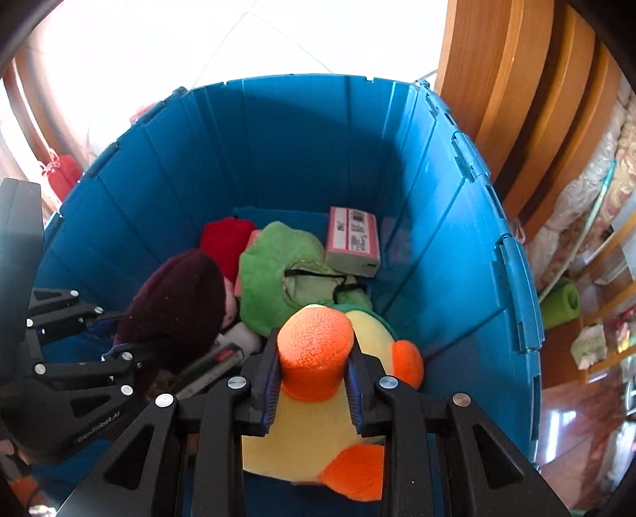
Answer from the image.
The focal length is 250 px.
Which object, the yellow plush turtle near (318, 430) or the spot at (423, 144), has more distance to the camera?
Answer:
The spot at (423, 144).
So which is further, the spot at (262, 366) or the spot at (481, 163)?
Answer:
The spot at (481, 163).
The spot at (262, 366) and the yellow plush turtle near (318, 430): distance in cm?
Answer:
4.6 centimeters.
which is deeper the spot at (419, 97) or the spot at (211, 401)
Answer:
The spot at (419, 97).
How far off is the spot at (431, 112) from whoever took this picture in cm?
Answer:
20.5 centimeters.
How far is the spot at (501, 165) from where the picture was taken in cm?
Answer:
41.7 centimeters.
